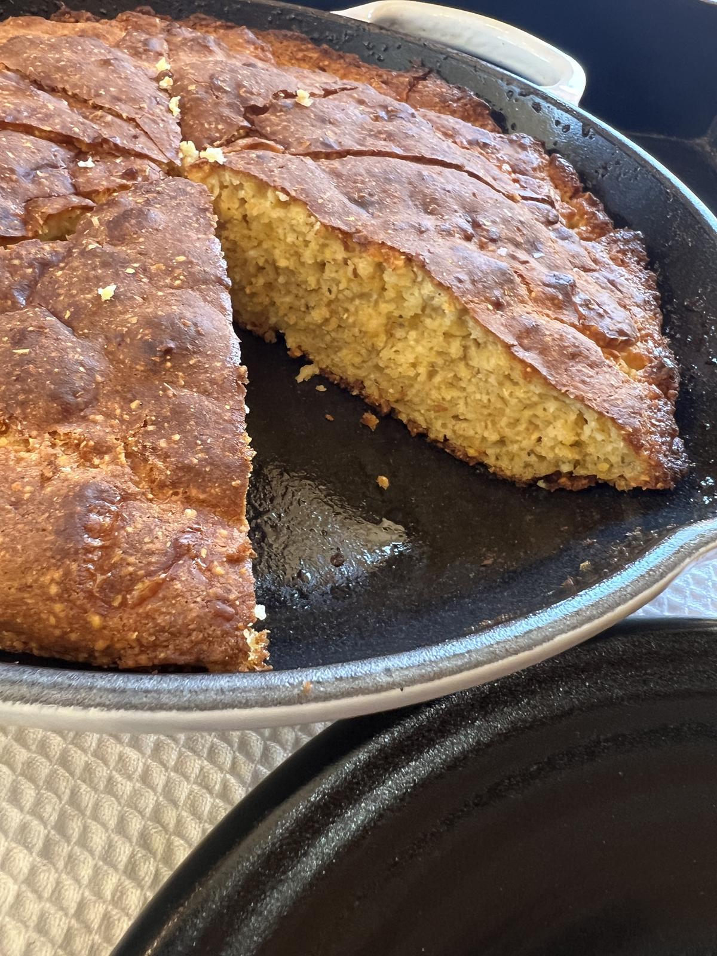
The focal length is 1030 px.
For this image, determine the depth of the cornbread wedge at 455,313.
[A] 0.435 m
[B] 0.203 m

B

Report the depth value at the surface at 243,239.
[A] 0.219 m
[B] 0.133 m

A

Please report the distance between the lens and the surface at 10,346.
[A] 0.090 m
[B] 0.048 m
[C] 0.322 m
[D] 0.170 m

D

what depth is the surface at 181,694 at
[A] 0.281 m
[B] 0.146 m

B

Guess how far the surface at 104,754 is from the lens.
[A] 0.681 m
[B] 0.332 m
[C] 0.162 m

C

